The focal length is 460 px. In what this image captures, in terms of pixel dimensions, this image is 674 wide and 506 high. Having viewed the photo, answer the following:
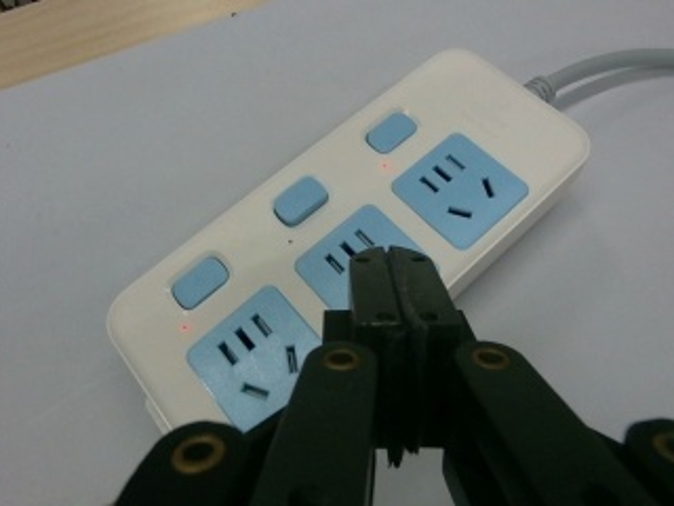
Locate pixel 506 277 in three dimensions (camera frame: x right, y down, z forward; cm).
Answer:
(6.3, 0.9, 16.8)

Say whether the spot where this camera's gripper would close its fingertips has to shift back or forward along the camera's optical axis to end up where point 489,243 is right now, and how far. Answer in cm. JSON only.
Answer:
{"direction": "forward", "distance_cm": 3.0}

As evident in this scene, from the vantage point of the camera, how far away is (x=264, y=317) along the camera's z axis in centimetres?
14.0

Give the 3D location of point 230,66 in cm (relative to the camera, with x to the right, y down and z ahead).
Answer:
(-5.2, -9.2, 22.7)

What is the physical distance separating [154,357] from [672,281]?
0.588 ft

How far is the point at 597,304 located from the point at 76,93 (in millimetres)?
252

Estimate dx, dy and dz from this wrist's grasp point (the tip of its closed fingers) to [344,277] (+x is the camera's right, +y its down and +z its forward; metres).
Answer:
(-0.010, 0.000, 0.030)

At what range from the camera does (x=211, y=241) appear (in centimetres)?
15.3

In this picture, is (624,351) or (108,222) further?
(108,222)

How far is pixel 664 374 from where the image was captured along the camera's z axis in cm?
14.9

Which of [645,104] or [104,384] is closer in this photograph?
[104,384]

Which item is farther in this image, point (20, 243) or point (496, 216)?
point (20, 243)

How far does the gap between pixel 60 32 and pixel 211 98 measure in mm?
143

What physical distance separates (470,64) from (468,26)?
2.54 inches

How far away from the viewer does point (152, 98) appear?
8.79 inches

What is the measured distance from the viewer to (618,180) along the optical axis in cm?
18.0

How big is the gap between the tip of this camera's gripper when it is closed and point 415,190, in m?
0.05

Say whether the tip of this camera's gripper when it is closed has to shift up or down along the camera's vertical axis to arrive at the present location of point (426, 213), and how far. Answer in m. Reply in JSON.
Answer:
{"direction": "up", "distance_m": 0.020}

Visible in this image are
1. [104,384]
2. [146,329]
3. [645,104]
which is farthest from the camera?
[645,104]

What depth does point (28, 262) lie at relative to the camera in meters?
0.19

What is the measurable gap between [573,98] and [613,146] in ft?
0.10

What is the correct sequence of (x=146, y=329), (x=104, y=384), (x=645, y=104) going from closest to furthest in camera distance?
(x=146, y=329), (x=104, y=384), (x=645, y=104)

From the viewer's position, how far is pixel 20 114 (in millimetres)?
227

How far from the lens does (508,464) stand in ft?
0.18

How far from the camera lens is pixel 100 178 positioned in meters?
0.21

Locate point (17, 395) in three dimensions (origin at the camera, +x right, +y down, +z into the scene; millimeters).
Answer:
(-116, 52, 168)
